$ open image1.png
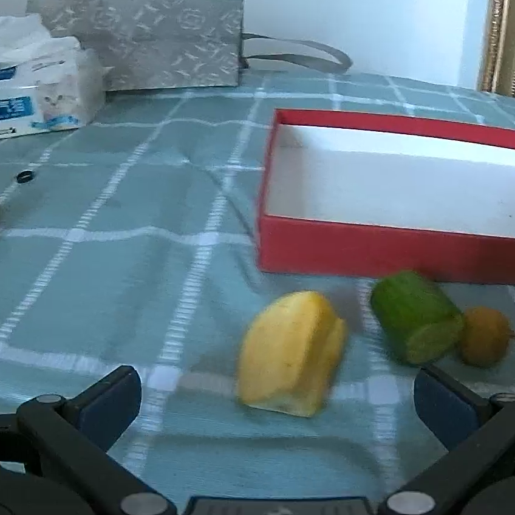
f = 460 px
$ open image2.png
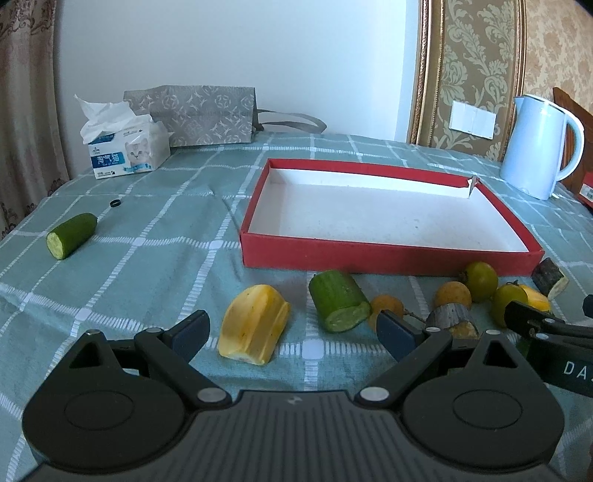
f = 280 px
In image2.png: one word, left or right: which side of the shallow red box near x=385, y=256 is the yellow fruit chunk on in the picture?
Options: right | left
left
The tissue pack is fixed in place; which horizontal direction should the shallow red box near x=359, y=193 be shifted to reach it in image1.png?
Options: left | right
left
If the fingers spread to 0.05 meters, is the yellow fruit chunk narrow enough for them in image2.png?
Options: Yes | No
Yes
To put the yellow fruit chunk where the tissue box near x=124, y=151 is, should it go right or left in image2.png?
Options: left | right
left
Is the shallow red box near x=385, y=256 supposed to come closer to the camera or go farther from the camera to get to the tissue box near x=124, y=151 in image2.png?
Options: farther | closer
farther
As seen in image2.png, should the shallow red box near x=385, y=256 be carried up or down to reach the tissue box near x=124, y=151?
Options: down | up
up
